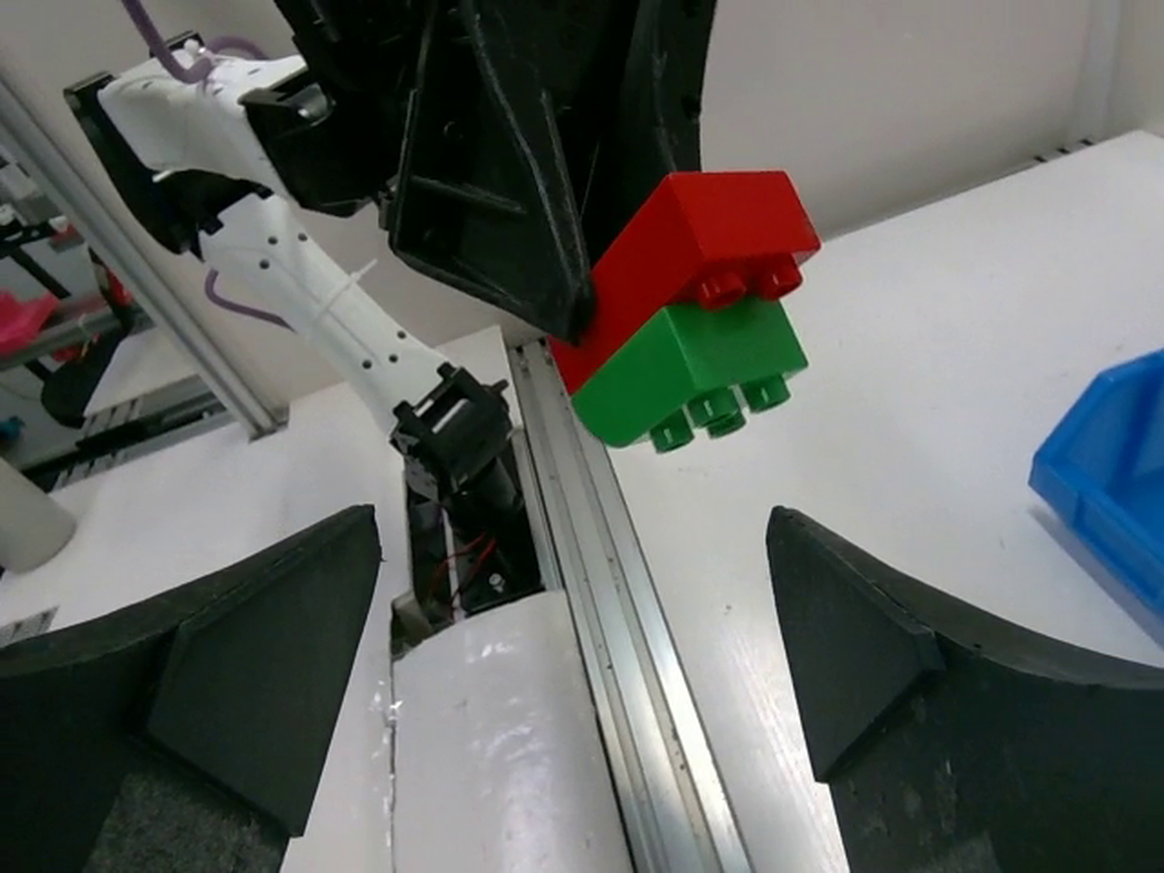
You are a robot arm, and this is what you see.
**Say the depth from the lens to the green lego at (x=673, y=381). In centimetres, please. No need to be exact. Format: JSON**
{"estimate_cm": 14}

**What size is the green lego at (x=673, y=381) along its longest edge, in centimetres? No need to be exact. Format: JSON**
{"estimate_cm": 5}

